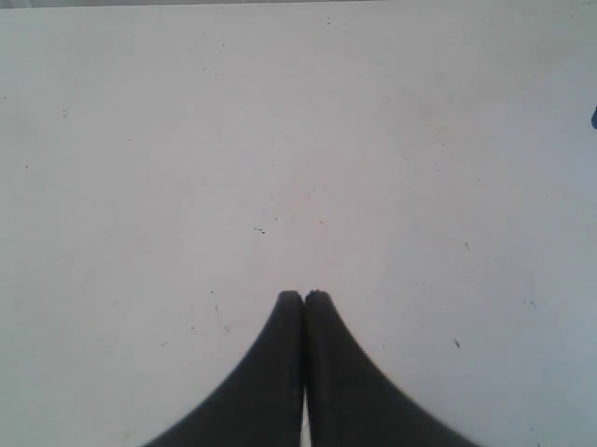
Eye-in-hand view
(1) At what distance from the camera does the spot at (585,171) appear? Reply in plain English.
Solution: It's about 35.4 cm away.
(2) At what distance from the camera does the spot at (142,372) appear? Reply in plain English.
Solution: It's about 24.4 cm away.
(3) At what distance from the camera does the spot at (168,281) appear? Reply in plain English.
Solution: It's about 28.5 cm away.
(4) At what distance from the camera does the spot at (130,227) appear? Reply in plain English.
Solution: It's about 32.0 cm away.
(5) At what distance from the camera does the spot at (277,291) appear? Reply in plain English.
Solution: It's about 27.8 cm away.
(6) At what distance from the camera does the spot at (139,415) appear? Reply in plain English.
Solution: It's about 22.9 cm away.
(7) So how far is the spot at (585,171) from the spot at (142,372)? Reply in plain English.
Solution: I'd say 34.0 cm.
